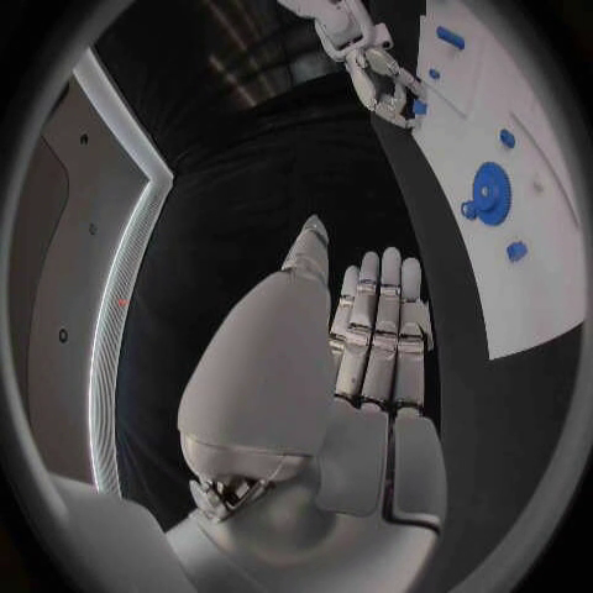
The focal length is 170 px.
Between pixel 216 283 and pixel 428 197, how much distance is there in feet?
2.719

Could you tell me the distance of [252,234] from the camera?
791 mm

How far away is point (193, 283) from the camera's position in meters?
0.780

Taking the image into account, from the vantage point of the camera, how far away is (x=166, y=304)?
0.778 metres

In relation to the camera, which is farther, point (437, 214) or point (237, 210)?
point (237, 210)

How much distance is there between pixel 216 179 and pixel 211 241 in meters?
0.498

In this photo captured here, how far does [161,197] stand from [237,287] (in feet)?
4.119

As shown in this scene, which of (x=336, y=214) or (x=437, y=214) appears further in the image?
(x=336, y=214)

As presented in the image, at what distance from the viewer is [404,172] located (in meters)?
0.358

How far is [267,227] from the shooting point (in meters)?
0.784

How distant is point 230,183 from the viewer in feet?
3.219

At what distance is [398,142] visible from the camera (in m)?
0.347

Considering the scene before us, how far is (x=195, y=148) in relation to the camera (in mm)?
1126

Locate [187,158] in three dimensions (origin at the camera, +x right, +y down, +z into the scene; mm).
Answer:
(-1053, -1034, 1168)

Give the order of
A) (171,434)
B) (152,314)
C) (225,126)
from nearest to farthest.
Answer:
(171,434)
(152,314)
(225,126)

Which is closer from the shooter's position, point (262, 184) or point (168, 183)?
point (262, 184)

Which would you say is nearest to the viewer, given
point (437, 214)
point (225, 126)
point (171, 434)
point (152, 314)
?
point (437, 214)

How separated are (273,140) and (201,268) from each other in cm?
92.0

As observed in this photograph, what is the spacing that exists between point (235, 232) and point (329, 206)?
19.19 inches

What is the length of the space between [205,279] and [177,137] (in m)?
1.222

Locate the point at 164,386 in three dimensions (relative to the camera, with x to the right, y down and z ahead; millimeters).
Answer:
(-674, 364, 634)

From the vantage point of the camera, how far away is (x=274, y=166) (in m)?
0.938

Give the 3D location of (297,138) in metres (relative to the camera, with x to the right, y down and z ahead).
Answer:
(-0.013, -0.896, 1.001)
